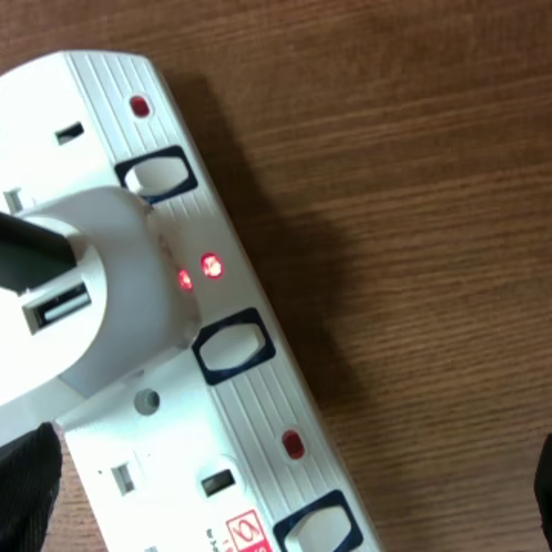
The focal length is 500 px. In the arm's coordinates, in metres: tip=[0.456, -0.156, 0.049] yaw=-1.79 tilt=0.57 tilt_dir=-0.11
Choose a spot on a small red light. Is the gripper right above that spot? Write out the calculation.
Small red light: at (186, 282)
Spot straight below the gripper: (308, 423)
Error right in the picture ~ -0.028 m
Error up in the picture ~ 0.036 m
Picture right, in the arm's axes = (cos(yaw), sin(yaw)) = (cos(-1.79), sin(-1.79)) = (-0.217, -0.976)
Picture up, in the arm's axes = (-sin(yaw), cos(yaw)) = (0.976, -0.217)
Move = error right * picture right + error up * picture up = -0.028 * (-0.217, -0.976) + 0.036 * (0.976, -0.217) = (0.041, 0.020) m
New position = tip + move = (0.456, -0.156) + (0.041, 0.020) = (0.497, -0.136) m
Length of the move = sqrt(0.041**2 + 0.020**2) = 0.046 m
Lined up (within 0.02 m)? 0.046 >= 0.02, so no
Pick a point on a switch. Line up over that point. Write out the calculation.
Switch: at (236, 342)
Spot straight below the gripper: (308, 423)
Error right in the picture ~ -0.020 m
Error up in the picture ~ 0.021 m
Picture right, in the arm's axes = (cos(yaw), sin(yaw)) = (cos(-1.79), sin(-1.79)) = (-0.217, -0.976)
Picture up, in the arm's axes = (-sin(yaw), cos(yaw)) = (0.976, -0.217)
Move = error right * picture right + error up * picture up = -0.020 * (-0.217, -0.976) + 0.021 * (0.976, -0.217) = (0.025, 0.015) m
New position = tip + move = (0.456, -0.156) + (0.025, 0.015) = (0.481, -0.141) m
Length of the move = sqrt(0.025**2 + 0.015**2) = 0.029 m
Lined up before the move (within 0.02 m)? 0.029 >= 0.02, so no
